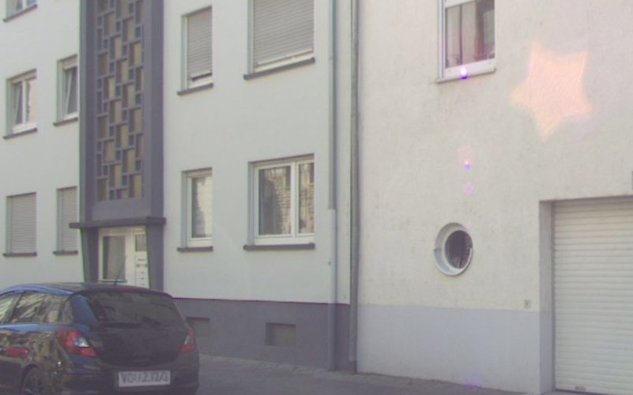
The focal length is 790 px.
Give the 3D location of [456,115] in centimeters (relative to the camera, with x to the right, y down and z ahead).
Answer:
(182, -104, 1022)

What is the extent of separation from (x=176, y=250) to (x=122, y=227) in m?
2.06

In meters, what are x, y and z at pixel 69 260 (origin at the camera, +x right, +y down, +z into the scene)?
(-5.21, 1.35, 18.24)

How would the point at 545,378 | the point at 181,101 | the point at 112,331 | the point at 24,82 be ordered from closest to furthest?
the point at 112,331
the point at 545,378
the point at 181,101
the point at 24,82

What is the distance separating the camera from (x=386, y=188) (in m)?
11.1

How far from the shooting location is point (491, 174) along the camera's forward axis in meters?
9.71

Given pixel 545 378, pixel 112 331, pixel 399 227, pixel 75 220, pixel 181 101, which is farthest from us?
pixel 75 220

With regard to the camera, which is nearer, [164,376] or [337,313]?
[164,376]

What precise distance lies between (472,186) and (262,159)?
4421mm

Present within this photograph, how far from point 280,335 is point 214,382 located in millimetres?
2130

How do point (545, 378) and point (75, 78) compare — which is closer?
point (545, 378)

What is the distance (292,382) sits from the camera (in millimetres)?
10782

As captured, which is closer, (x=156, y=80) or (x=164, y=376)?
(x=164, y=376)

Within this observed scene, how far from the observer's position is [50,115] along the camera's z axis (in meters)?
19.2

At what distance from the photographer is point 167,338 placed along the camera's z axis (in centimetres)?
894

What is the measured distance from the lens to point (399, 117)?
1101cm

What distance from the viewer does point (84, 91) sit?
17521 mm

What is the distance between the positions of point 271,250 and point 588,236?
5616mm

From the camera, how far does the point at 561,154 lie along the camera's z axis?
8.94m

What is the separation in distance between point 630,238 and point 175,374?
5.23 metres

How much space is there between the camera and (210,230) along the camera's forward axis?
46.9 ft

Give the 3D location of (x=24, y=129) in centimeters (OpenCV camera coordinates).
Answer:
(-680, -154, 2059)

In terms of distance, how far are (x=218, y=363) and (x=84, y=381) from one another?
484 centimetres
